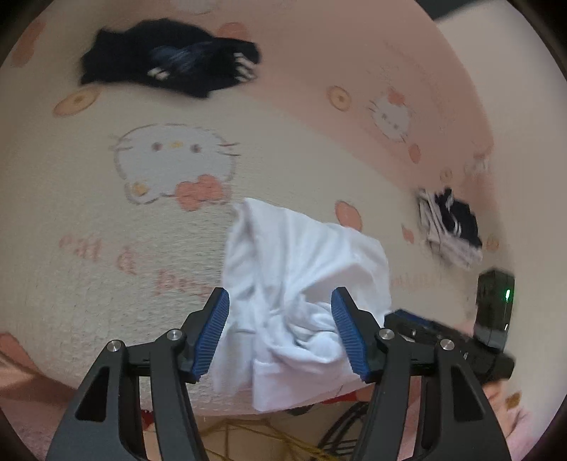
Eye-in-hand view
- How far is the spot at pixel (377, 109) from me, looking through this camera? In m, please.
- 0.477 m.
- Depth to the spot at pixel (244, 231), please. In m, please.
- 0.186 m.
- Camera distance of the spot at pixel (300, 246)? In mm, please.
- 170 mm.
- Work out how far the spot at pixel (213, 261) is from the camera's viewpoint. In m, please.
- 0.176 m.
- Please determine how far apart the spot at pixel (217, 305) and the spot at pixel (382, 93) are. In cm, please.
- 62.7 cm.
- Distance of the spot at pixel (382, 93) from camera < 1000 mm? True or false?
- True.
